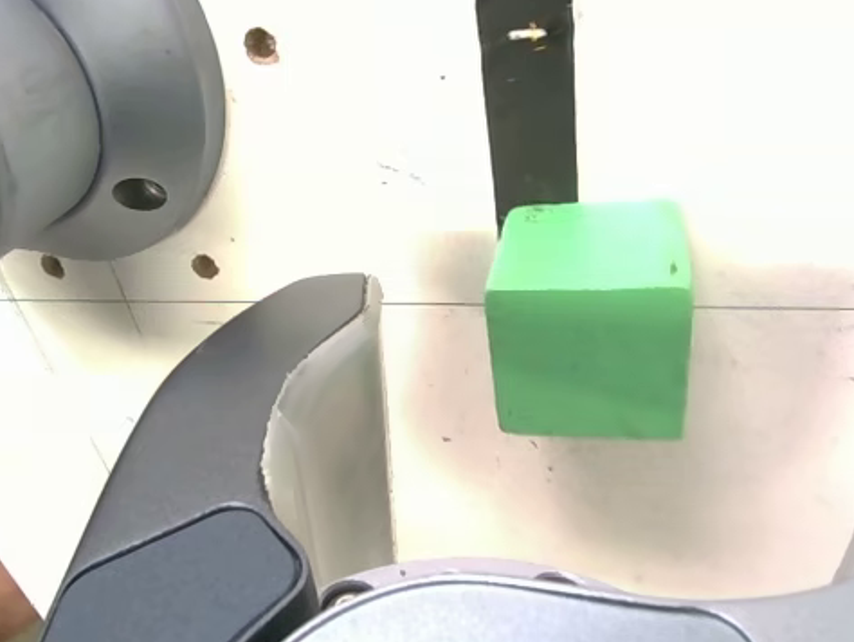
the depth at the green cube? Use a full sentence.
From where the picture was taken, the green cube is about 0.14 m away.

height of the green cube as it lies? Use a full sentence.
The green cube stands 0.04 m high.

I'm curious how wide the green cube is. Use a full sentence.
The width across the green cube works out to 0.04 m.

